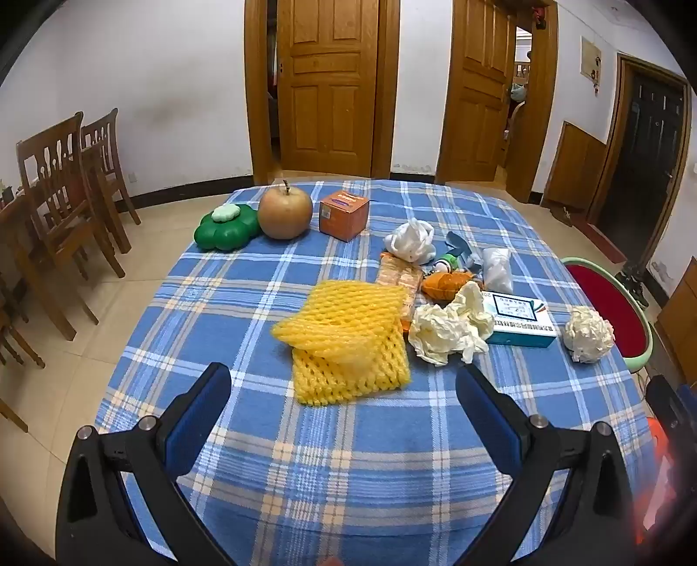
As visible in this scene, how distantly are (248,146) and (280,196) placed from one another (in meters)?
1.678

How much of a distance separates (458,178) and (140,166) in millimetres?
2745

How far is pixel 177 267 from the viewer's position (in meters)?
0.281

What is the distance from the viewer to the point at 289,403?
0.172m

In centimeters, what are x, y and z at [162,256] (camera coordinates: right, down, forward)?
(-102.8, -18.0, 125.0)

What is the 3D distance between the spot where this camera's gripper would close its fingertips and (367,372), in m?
0.046

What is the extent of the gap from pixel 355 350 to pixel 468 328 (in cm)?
8.9

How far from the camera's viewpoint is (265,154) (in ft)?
5.708

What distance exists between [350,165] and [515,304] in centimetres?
203.0

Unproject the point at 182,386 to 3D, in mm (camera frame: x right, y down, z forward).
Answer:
(-128, 77, 172)

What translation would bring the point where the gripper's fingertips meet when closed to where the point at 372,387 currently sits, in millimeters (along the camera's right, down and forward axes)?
(19, 31, 39)

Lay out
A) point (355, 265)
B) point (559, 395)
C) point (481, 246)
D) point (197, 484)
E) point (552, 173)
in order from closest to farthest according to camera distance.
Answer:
point (197, 484) < point (559, 395) < point (355, 265) < point (481, 246) < point (552, 173)

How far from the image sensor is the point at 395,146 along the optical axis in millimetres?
1662

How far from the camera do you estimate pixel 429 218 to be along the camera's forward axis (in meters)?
0.376

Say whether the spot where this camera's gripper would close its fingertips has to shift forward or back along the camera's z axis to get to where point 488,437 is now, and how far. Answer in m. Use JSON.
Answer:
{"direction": "back", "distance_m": 0.058}

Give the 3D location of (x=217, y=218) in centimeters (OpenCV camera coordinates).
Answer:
(-16.1, -8.8, 30.4)

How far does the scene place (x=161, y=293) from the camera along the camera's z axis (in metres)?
0.247

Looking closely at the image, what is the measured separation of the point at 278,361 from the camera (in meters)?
0.198

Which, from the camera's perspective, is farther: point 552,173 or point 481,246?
point 552,173

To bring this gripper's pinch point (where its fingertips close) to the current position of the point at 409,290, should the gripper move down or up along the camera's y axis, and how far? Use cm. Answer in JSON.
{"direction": "up", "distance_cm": 3.3}

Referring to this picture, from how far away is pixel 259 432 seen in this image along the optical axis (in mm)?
155

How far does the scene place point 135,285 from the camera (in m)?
1.070

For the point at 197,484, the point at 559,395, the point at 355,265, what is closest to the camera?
the point at 197,484

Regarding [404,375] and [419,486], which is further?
[404,375]

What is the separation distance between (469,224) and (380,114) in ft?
5.279

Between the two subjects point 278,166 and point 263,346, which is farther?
point 278,166

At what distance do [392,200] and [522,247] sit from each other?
220mm
